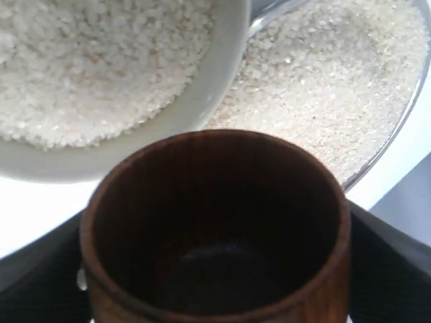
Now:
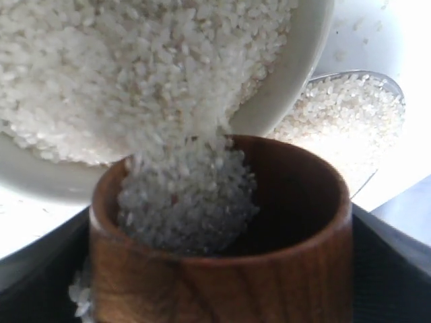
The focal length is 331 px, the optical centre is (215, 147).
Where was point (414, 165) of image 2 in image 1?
out of view
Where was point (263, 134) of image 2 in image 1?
[230, 64]
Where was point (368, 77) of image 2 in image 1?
out of view
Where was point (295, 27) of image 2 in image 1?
out of view
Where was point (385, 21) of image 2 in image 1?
out of view
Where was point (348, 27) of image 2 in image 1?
out of view
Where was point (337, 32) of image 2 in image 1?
out of view
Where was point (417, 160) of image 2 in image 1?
out of view
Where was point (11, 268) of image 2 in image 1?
on the gripper
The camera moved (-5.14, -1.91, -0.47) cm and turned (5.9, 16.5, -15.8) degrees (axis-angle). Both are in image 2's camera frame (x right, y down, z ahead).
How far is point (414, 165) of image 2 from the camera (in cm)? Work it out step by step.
Same point in image 1: out of view, so can't triangulate
Depth ≈ 47.4 cm
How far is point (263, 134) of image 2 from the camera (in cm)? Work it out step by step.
Same point in image 1: (230, 64)
Lens distortion: small
With the camera's turn undone = (230, 64) rotated by (-5.9, -16.5, 15.8) degrees = (153, 92)
Disparity in x = 153 - 263 = -110 px
Pixels from centre = 153 - 215 = -62 px
Depth = (focal length × move right - pixels from centre × move ahead) / disparity = (331 × (-5.14) - (-62) × (-0.47)) / (-110) = (-1701.34 - 29.14) / (-110) = -1730.48 / (-110) = 15.7 cm
